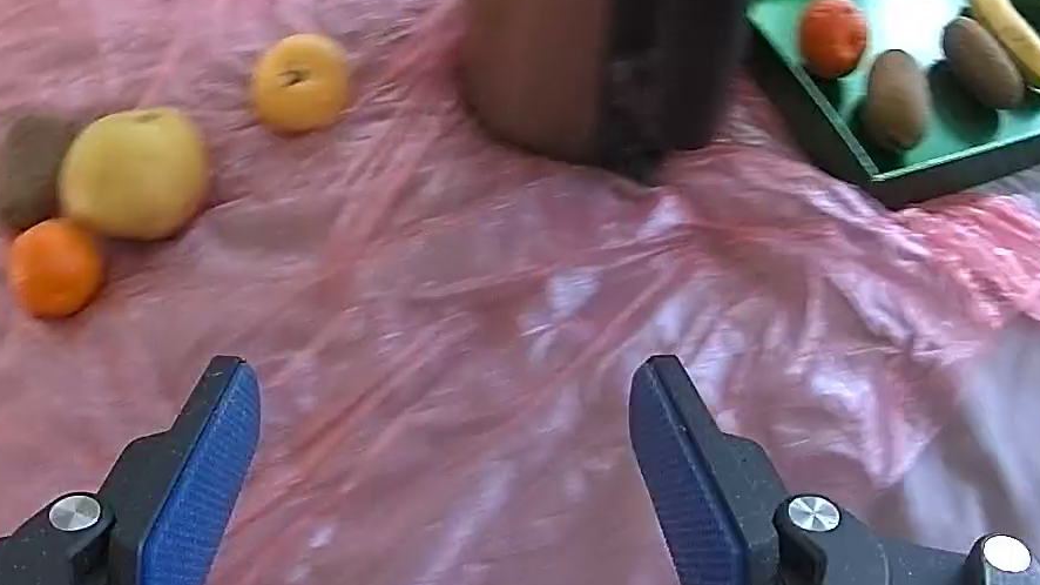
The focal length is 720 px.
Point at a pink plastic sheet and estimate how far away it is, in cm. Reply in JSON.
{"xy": [436, 284], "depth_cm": 29.4}
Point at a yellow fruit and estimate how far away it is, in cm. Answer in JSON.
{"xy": [301, 81], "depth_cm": 36.3}
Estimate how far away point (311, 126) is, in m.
0.366
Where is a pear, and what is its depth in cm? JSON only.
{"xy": [133, 175], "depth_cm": 31.1}
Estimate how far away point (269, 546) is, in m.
0.226
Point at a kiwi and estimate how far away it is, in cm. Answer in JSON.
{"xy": [31, 173], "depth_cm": 33.6}
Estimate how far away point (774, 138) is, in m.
0.353
